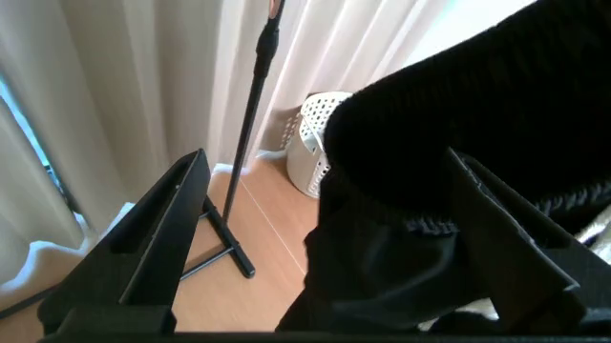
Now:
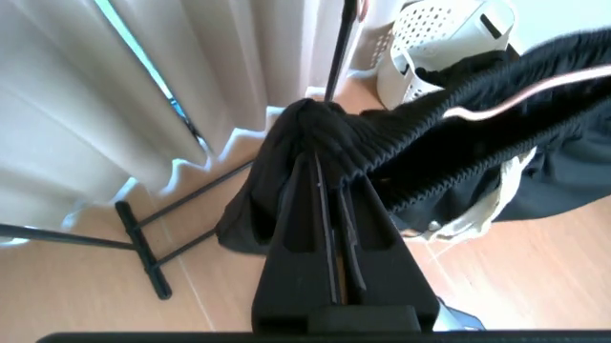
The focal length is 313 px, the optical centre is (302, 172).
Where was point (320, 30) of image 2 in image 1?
[231, 104]
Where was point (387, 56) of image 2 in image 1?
[296, 137]
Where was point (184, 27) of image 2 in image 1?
[72, 69]
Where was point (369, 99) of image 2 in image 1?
[280, 179]
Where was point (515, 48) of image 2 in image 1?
hidden
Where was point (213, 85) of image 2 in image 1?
[103, 146]
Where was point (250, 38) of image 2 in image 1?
[154, 98]
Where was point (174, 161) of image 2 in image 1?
[33, 244]
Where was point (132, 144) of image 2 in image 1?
out of view
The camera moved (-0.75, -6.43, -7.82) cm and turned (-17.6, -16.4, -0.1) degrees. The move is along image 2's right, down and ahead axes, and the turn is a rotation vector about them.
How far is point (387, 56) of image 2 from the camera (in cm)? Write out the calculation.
Match in image 1: (296, 137)
Lens distortion: small
Corrected for the turn = (296, 137) rotated by (17.6, 16.4, 0.1) degrees = (392, 29)
Parallax in y = 29 - 56 = -27 px
Pixels from centre = 29 - 172 = -143 px
Depth = (focal length * move down - pixels from centre * move ahead) / parallax = (313 * (-6.43) - (-143) * (-7.82)) / (-27) = (-2012.59 - 1118.26) / (-27) = -3130.85 / (-27) = 116.0 cm
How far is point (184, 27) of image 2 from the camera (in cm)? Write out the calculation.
Match in image 1: (72, 69)
Lens distortion: small
Corrected for the turn = (72, 69) rotated by (17.6, 16.4, 0.1) degrees = (167, -26)
Parallax in y = -26 - 27 = -53 px
Pixels from centre = -26 - 172 = -198 px
Depth = (focal length * move down - pixels from centre * move ahead) / parallax = (313 * (-6.43) - (-198) * (-7.82)) / (-53) = (-2012.59 - 1548.36) / (-53) = -3560.95 / (-53) = 67.2 cm
